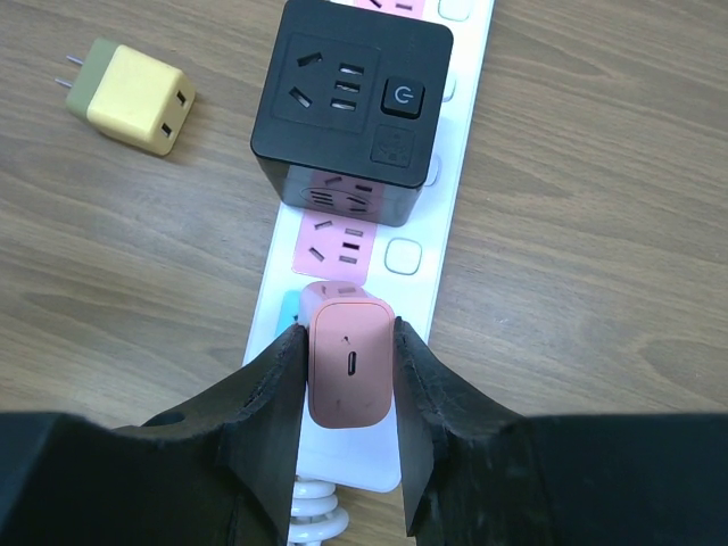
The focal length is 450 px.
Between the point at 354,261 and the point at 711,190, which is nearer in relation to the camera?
the point at 354,261

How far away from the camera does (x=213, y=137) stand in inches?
9.29

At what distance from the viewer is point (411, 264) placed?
20.0 cm

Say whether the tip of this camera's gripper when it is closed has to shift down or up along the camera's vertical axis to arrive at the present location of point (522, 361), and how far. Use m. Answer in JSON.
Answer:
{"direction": "down", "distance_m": 0.024}

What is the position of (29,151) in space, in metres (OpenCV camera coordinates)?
(-0.177, -0.065, 0.234)

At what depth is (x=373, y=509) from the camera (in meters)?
0.218

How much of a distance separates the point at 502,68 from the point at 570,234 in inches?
3.82

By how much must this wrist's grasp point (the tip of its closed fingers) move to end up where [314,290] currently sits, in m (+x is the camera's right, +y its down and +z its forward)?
(-0.013, -0.014, 0.009)

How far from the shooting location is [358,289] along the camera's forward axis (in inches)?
6.15

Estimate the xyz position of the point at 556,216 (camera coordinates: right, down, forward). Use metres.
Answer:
(0.100, -0.031, 0.234)

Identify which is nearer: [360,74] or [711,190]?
[360,74]

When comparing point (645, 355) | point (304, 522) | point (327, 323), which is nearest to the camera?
point (327, 323)

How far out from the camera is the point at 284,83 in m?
0.148

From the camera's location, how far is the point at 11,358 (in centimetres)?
22.3

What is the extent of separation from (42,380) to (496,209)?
24.6 centimetres

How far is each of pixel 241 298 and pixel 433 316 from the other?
9.8 cm

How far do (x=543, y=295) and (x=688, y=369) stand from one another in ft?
0.273

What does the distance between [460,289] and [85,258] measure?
0.631ft

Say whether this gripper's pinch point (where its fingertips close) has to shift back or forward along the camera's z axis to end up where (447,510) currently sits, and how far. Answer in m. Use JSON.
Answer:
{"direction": "back", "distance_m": 0.084}

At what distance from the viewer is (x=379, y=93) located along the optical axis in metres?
0.148

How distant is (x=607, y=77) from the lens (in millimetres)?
243

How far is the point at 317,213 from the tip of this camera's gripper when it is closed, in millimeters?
73

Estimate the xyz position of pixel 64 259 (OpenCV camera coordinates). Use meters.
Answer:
(-0.155, -0.008, 0.228)

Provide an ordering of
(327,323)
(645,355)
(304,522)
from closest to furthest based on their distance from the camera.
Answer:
1. (327,323)
2. (304,522)
3. (645,355)

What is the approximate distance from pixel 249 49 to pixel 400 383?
0.683 feet

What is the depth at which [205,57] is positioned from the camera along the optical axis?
0.240m
